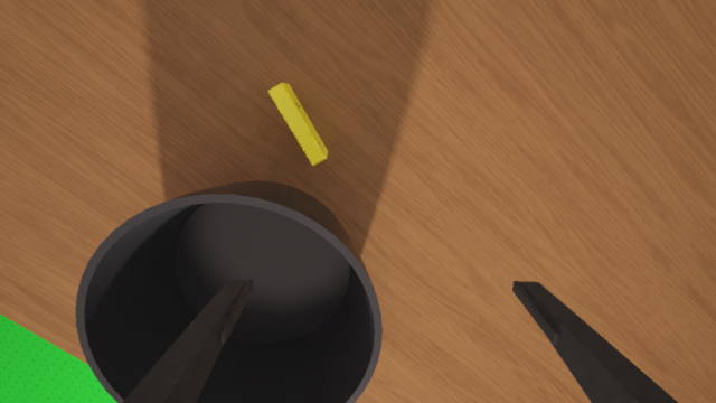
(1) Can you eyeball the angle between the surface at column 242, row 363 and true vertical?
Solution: around 11 deg
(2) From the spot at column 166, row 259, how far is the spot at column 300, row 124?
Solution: around 14 centimeters
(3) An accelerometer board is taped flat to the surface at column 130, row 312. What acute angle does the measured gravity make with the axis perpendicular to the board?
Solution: around 81 deg
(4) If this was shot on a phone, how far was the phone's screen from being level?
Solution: around 17 deg
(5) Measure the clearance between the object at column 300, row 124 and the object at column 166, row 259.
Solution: around 2 centimeters
